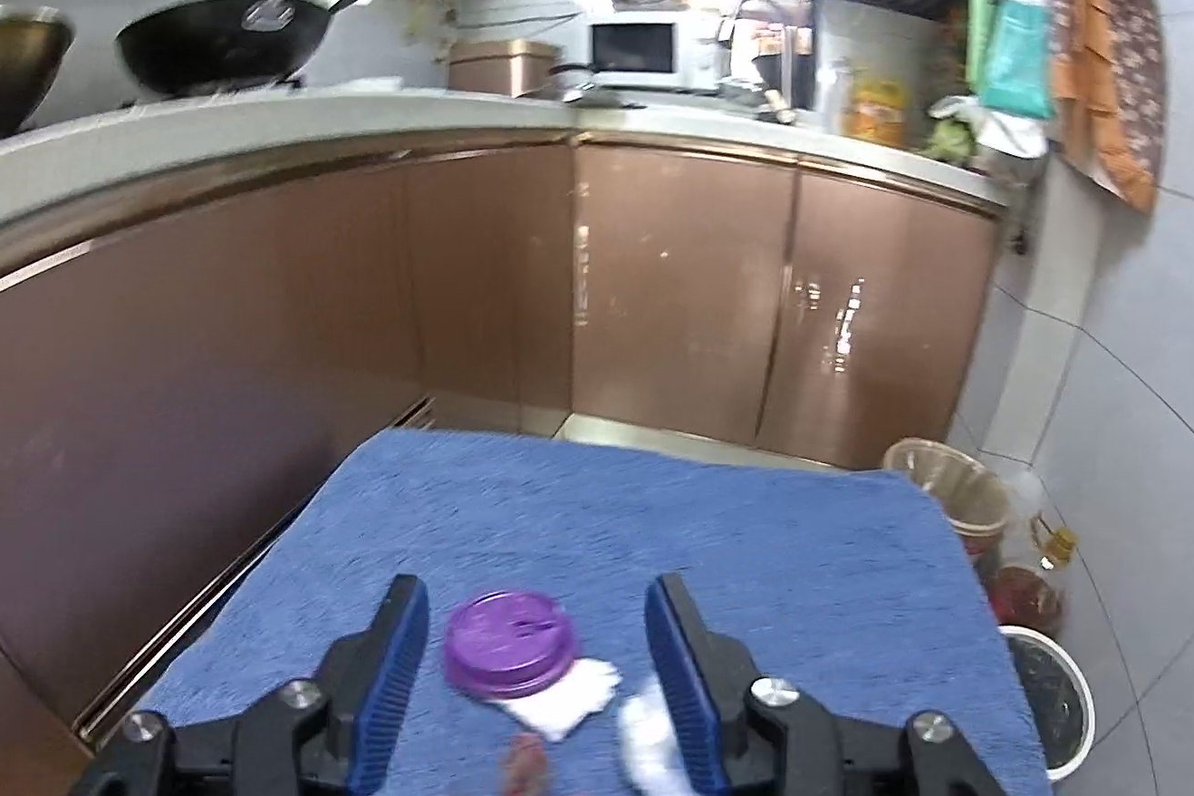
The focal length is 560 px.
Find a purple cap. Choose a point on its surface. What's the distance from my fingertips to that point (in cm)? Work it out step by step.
Where the fingertips would meet: at (538, 585), depth ≈ 13.1 cm
Purple cap: at (507, 643), depth ≈ 31.2 cm
Ahead = object depth - fingertip depth = 31.2 - 13.1 = 18.1 cm
Right of the fingertips ≈ -1.8 cm
Down from the fingertips ≈ 8.4 cm
Distance = sqrt(ahead^2 + right^2 + down^2) = sqrt(18.1^2 + (-1.8)^2 + 8.4^2) = 20.0 cm
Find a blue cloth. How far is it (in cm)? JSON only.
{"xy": [844, 581], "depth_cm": 37.2}
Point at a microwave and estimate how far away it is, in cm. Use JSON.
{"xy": [638, 49], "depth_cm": 129.1}
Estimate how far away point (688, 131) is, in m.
0.94
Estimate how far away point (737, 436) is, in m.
1.23
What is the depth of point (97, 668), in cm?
29.4
